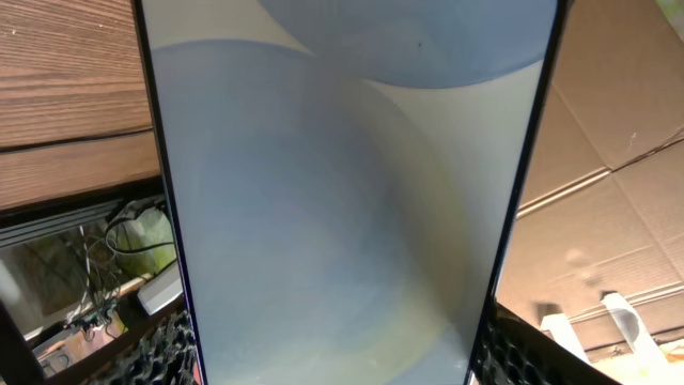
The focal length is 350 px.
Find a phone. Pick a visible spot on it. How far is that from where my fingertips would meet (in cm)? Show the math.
Where the fingertips would meet: pixel (339, 316), depth ≈ 9.5 cm
Phone: pixel (347, 110), depth ≈ 6.6 cm
Ahead = object depth − fingertip depth = 6.6 − 9.5 = -2.9 cm
Right of the fingertips ≈ 0.2 cm
Down from the fingertips ≈ -4.9 cm
Distance = √(ahead² + right² + down²) = √((-2.9)² + 0.2² + (-4.9)²) = 5.7 cm
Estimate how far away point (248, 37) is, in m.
0.062
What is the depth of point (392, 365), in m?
0.089
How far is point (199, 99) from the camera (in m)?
0.066
